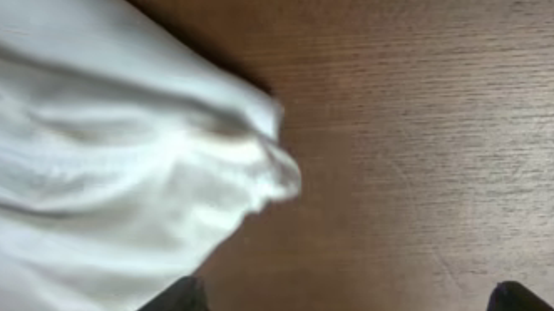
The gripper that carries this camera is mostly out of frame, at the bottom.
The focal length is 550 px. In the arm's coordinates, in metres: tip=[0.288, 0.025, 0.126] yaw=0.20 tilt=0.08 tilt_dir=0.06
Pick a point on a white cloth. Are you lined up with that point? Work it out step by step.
White cloth: at (101, 159)
Going straight down, the gripper lands at: (320, 52)
Gap right in the picture ~ -0.093 m
Gap up in the picture ~ -0.044 m
Picture right, in the arm's axes = (cos(yaw), sin(yaw)) = (cos(0.20), sin(0.20)) = (0.980, 0.199)
Picture up, in the arm's axes = (-sin(yaw), cos(yaw)) = (-0.199, 0.980)
Move = gap right * picture right + gap up * picture up = -0.093 * (0.980, 0.199) + (-0.044) * (-0.199, 0.980) = (-0.082, -0.062) m
New position = tip + move = (0.288, 0.025) + (-0.082, -0.062) = (0.206, -0.037) m
Distance to move = sqrt((-0.082)**2 + (-0.062)**2) = 0.103 m
Lined up (within 0.02 m)? 0.103 >= 0.02, so no
